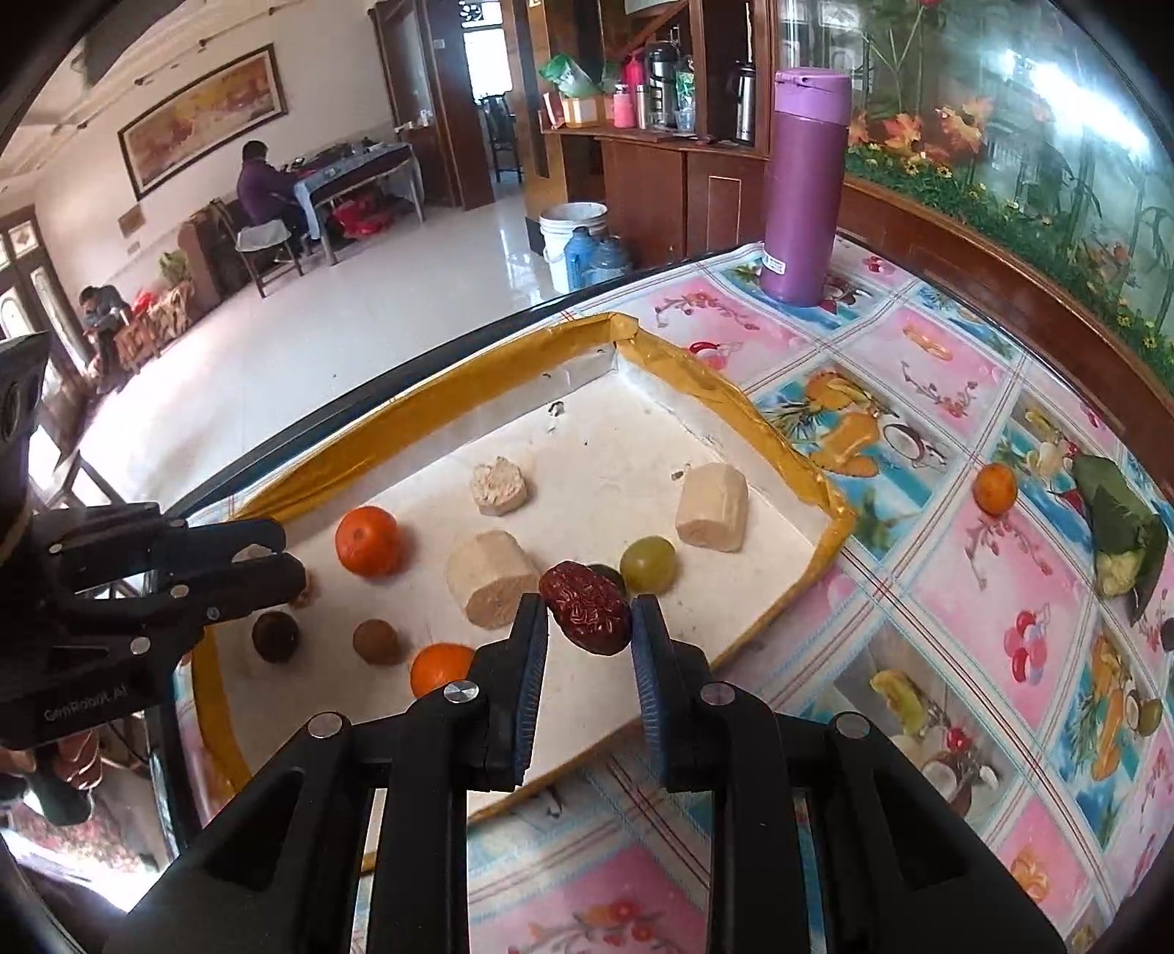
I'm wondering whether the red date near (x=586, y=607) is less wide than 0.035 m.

Yes

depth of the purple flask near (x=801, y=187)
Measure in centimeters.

Around 26.8 cm

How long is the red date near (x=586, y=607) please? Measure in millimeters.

Around 30 mm

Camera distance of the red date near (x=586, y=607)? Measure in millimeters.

Around 117 mm

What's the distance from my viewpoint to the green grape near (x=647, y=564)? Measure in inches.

Around 7.3 in

